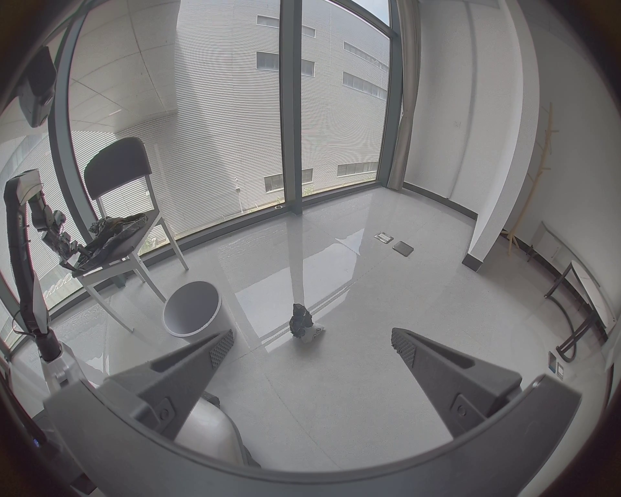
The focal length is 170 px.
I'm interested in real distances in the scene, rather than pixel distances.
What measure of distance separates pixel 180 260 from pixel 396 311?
1228 millimetres

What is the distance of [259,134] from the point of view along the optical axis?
1057mm

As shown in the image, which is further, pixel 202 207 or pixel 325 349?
pixel 202 207

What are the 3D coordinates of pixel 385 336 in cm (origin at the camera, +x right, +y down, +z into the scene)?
(31.8, 37.6, 62.5)

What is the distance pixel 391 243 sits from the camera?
1.13 meters

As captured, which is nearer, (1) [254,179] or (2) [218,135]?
(2) [218,135]

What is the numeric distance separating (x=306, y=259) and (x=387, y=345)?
627 mm

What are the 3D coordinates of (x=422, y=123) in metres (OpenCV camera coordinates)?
(1.444, -1.599, 1.580)

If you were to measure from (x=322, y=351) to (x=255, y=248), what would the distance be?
0.76m

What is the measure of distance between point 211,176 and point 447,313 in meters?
1.66

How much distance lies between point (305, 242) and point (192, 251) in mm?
808

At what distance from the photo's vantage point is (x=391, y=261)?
993 mm

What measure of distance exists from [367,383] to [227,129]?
1.56 meters

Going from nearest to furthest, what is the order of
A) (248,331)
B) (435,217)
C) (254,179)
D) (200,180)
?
(248,331) → (200,180) → (254,179) → (435,217)

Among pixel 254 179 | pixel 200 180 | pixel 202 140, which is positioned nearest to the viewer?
pixel 202 140

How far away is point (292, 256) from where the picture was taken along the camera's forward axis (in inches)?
40.16

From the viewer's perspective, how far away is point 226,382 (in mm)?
472

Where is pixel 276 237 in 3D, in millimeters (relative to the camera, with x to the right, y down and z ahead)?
(-244, -78, 1170)

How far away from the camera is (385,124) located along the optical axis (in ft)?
5.66

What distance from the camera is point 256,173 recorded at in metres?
1.21

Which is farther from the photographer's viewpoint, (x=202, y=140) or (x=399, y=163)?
(x=399, y=163)

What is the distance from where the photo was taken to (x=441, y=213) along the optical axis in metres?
1.61

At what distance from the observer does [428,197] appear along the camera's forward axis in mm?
1956
